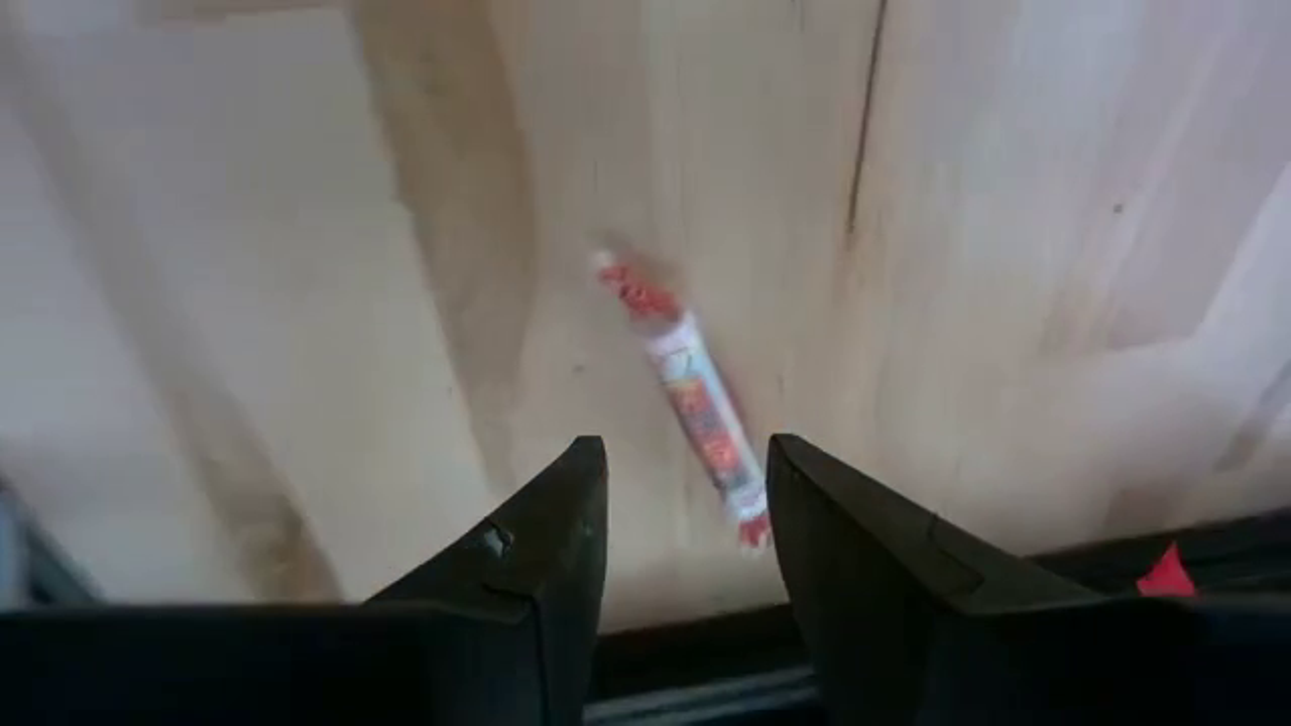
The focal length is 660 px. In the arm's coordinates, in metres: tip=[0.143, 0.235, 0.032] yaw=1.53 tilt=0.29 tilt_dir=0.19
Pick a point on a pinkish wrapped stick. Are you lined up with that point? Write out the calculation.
Pinkish wrapped stick: pixel (694, 396)
Where the gripper would land: (680, 349)
Error right in the picture ≈ 0.004 m
Error up in the picture ≈ -0.014 m
Picture right, in the arm's axes = (cos(yaw), sin(yaw)) = (cos(1.53), sin(1.53)) = (0.041, 0.999)
Picture up, in the arm's axes = (-sin(yaw), cos(yaw)) = (-0.999, 0.041)
Move = error right × picture right + error up × picture up = 0.004 × (0.041, 0.999) + (-0.014) × (-0.999, 0.041) = (0.014, 0.003) m
Goal = tip + move = (0.143, 0.235) + (0.014, 0.003) = (0.157, 0.238) m
Length of the move = √(0.014² + 0.003²) = 0.014 m
Lined up (within 0.02 m)? 0.014 < 0.02, so yes
